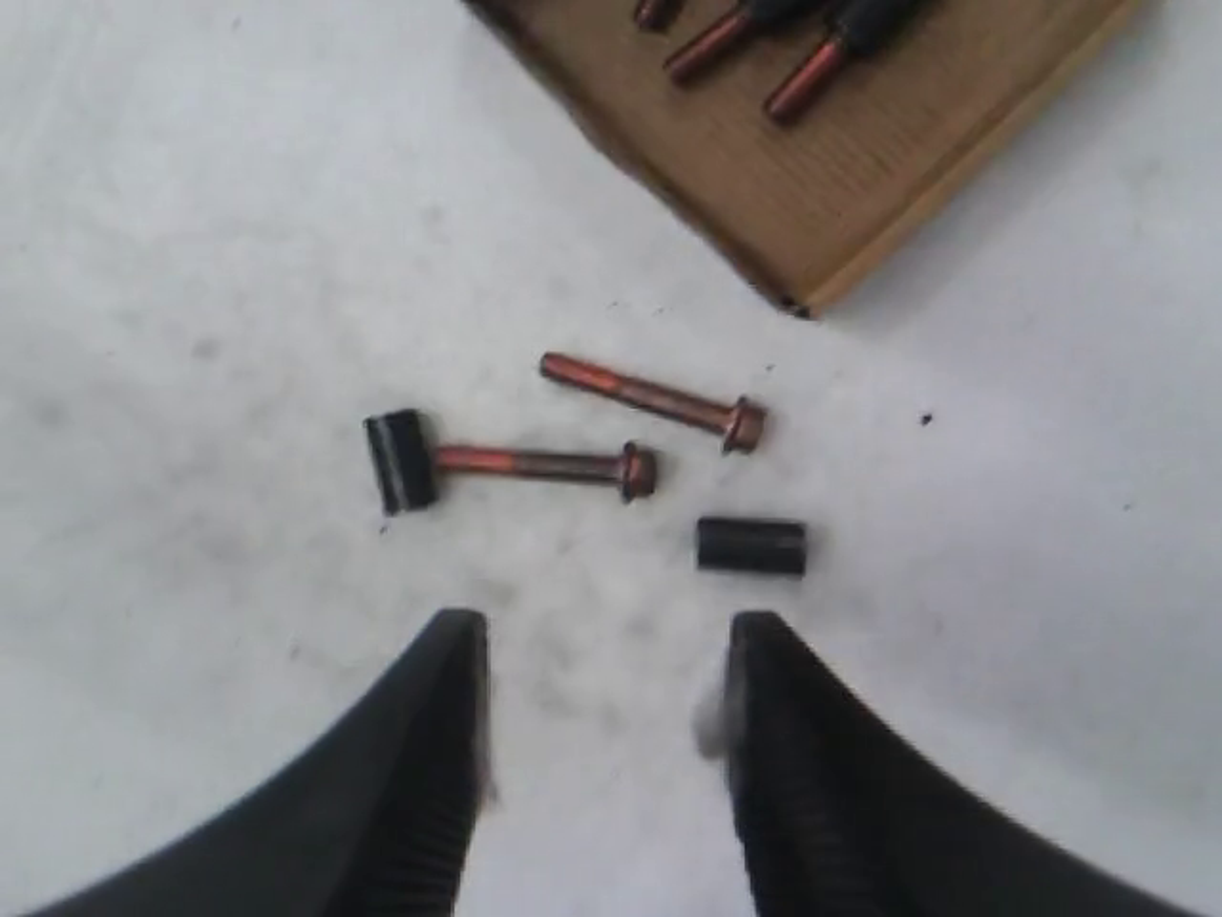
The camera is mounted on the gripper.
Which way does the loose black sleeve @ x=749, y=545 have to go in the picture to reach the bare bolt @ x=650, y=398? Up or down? up
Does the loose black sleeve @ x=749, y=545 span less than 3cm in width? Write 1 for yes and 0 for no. 1
